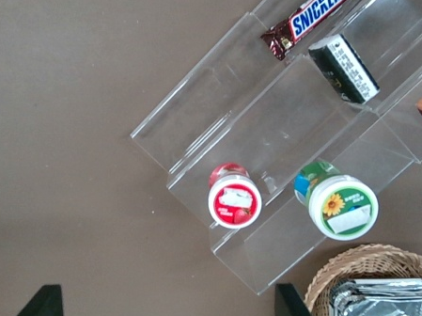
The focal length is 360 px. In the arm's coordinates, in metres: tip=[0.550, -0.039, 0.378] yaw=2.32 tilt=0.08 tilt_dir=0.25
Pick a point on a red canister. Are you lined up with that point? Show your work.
Red canister: pixel (235, 198)
Where the gripper would land: (195, 157)
Gap right in the image ~ 0.044 m
Gap up in the image ~ -0.027 m
Image right, in the arm's axes = (cos(yaw), sin(yaw)) = (cos(2.32), sin(2.32)) = (-0.681, 0.732)
Image up, in the arm's axes = (-sin(yaw), cos(yaw)) = (-0.732, -0.681)
Move = gap right * image right + gap up * image up = 0.044 * (-0.681, 0.732) + (-0.027) * (-0.732, -0.681) = (-0.010, 0.051) m
Target = tip + move = (0.550, -0.039) + (-0.010, 0.051) = (0.540, 0.012) m
Distance to move = sqrt((-0.010)**2 + 0.051**2) = 0.052 m
Lined up (within 0.02 m)? 0.052 >= 0.02, so no
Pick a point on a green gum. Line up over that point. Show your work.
Green gum: pixel (341, 205)
Where the gripper would land: (195, 157)
Gap right in the image ~ 0.129 m
Gap up in the image ~ -0.016 m
Image right, in the arm's axes = (cos(yaw), sin(yaw)) = (cos(2.32), sin(2.32)) = (-0.681, 0.732)
Image up, in the arm's axes = (-sin(yaw), cos(yaw)) = (-0.732, -0.681)
Move = gap right * image right + gap up * image up = 0.129 * (-0.681, 0.732) + (-0.016) * (-0.732, -0.681) = (-0.076, 0.105) m
Target = tip + move = (0.550, -0.039) + (-0.076, 0.105) = (0.474, 0.066) m
Distance to move = sqrt((-0.076)**2 + 0.105**2) = 0.130 m
Lined up before moving (within 0.02 m)? 0.130 >= 0.02, so no
